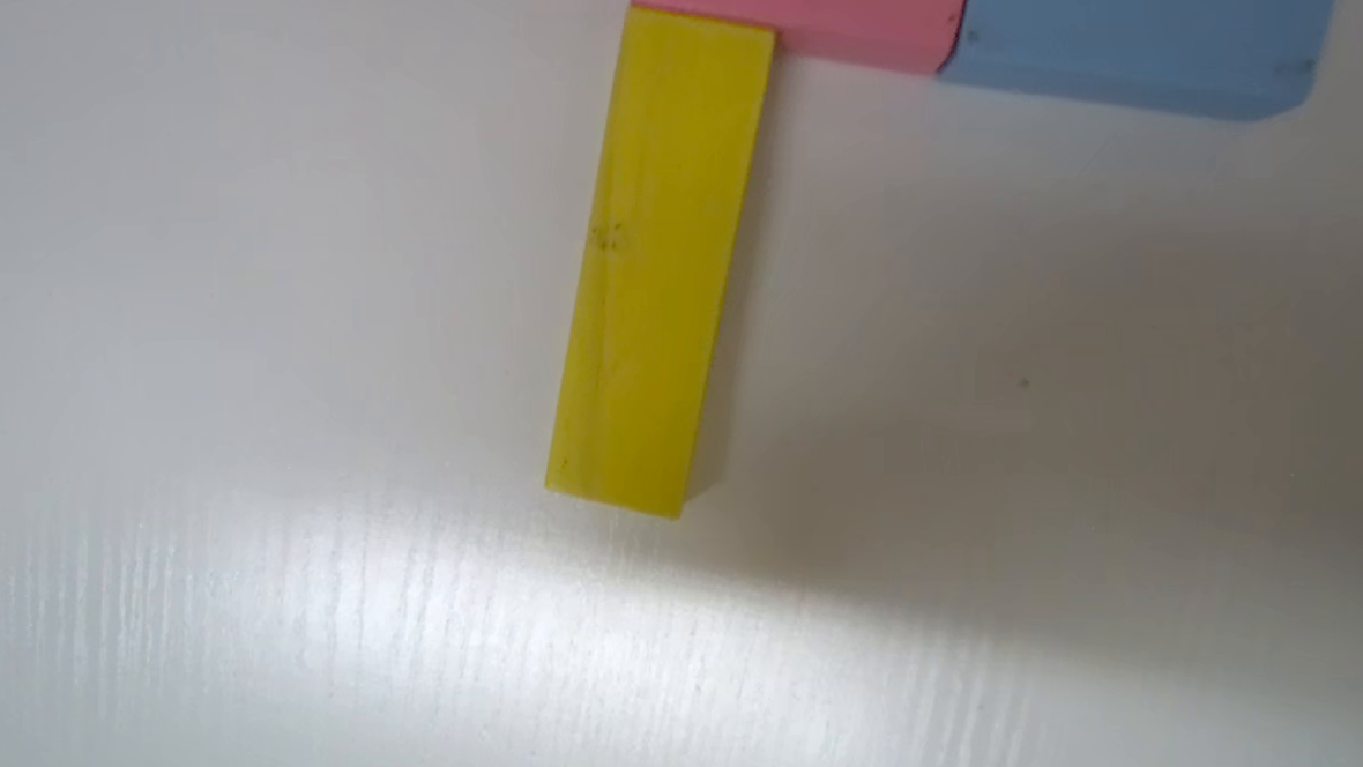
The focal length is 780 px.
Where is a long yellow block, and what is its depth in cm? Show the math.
Location: (692, 67)
Edge pixels: (586, 249), (727, 274)
Apparent size = sqrt((727 - 586)**2 + (274 - 249)**2) = 143 px
Real size ~ 2.8 cm
Distance from the camera = focal length * real size / apparent size = 780 * 2.8 / 143 = 15.3 cm
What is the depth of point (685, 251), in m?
0.154
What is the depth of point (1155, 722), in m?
0.167
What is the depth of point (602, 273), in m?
0.156
